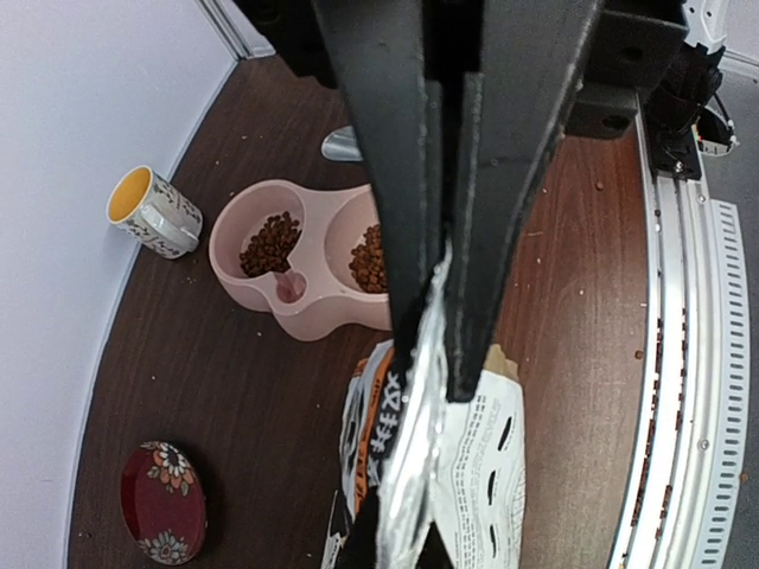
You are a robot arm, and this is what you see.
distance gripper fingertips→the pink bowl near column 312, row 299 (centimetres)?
30.3 centimetres
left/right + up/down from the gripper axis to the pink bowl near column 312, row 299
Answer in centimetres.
7.9 centimetres left; 7.3 centimetres down
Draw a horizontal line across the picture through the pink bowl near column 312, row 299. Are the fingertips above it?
no
